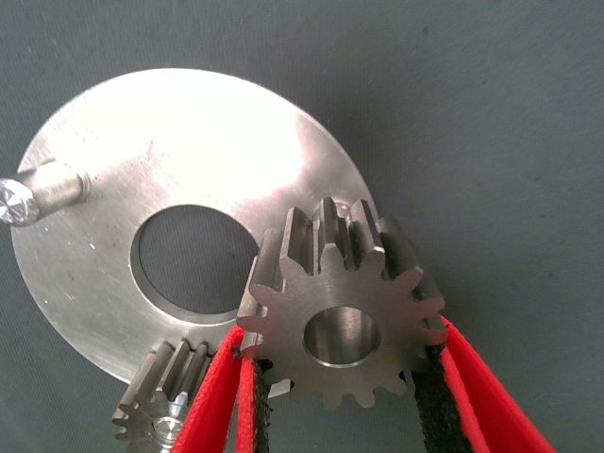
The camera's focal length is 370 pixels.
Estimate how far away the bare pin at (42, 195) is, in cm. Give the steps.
True size ≈ 1.4 cm
Endpoints: (33, 168), (49, 213)
Size in the image = √((49 − 33)² + (213 − 168)²) = 48 px
Distance = focal length × true size ÷ size in the image = 370 × 1.4 ÷ 48 = 10.8 cm
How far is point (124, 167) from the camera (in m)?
0.120
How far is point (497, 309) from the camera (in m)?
0.145
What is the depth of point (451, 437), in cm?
6.4
